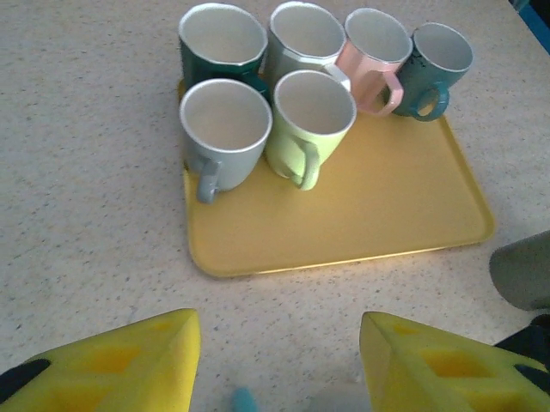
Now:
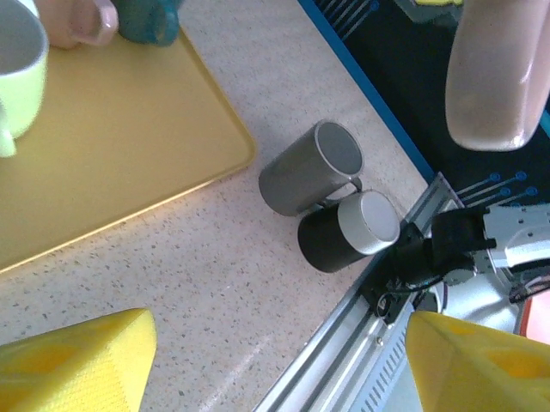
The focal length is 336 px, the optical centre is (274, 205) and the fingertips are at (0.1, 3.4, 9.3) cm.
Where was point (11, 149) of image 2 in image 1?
[312, 185]
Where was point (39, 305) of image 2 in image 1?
[288, 305]
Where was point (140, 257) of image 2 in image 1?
[365, 297]
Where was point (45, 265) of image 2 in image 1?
[297, 277]
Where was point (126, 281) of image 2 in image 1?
[350, 313]
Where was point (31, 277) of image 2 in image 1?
[287, 282]
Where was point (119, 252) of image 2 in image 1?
[350, 286]
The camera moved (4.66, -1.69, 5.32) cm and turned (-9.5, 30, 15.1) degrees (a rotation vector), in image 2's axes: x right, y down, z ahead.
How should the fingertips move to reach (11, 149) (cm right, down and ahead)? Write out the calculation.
In image 1: (312, 185)
Lens distortion: small
With the camera's turn undone = (312, 185) rotated by (9.5, -30, -15.1) degrees = (112, 138)
Parallax in x = 112 - 11 = 101 px
Pixels from centre = 112 - 274 = -162 px
Depth = (focal length · move right - pixels from centre · move ahead) / parallax = (336 · 4.66 - (-162) · 5.32) / 101 = (1565.76 - (-861.84)) / 101 = 2427.6 / 101 = 24.0 cm
Right of the camera ≈ -19.1 cm
Down from the camera ≈ -4.1 cm
Offset = (right, down, depth) - fingertips = (-19.1, -4.1, 24.0) - (0.1, 3.4, 9.3) = (-19.2, -7.5, 14.7) cm
Between the fingers? no
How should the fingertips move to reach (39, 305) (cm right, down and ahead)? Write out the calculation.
In image 1: (288, 305)
Lens distortion: small
With the camera's turn undone = (288, 305) rotated by (9.5, -30, -15.1) degrees = (125, 270)
Parallax in x = 125 - 39 = 86 px
Pixels from centre = 125 - 274 = -149 px
Depth = (focal length · move right - pixels from centre · move ahead) / parallax = (336 · 4.66 - (-149) · 5.32) / 86 = (1565.76 - (-792.68)) / 86 = 2358.44 / 86 = 27.4 cm
Right of the camera ≈ -19.5 cm
Down from the camera ≈ 8.3 cm
Offset = (right, down, depth) - fingertips = (-19.5, 8.3, 27.4) - (0.1, 3.4, 9.3) = (-19.6, 4.9, 18.1) cm
Between the fingers? no
